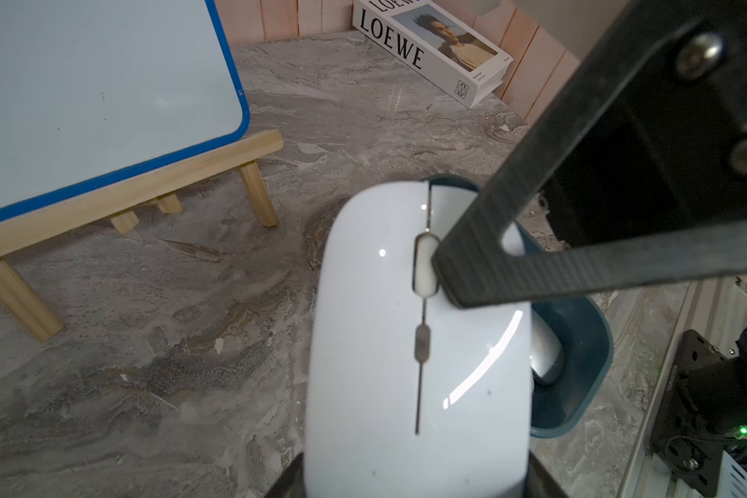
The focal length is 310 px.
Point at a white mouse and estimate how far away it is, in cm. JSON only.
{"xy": [417, 440], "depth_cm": 6.6}
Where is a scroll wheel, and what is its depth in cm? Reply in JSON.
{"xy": [426, 241], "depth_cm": 7.5}
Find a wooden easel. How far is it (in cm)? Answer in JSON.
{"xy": [118, 195], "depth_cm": 19.3}
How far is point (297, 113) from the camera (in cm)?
41.3
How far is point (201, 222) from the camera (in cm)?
29.8
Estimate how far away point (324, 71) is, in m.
0.477
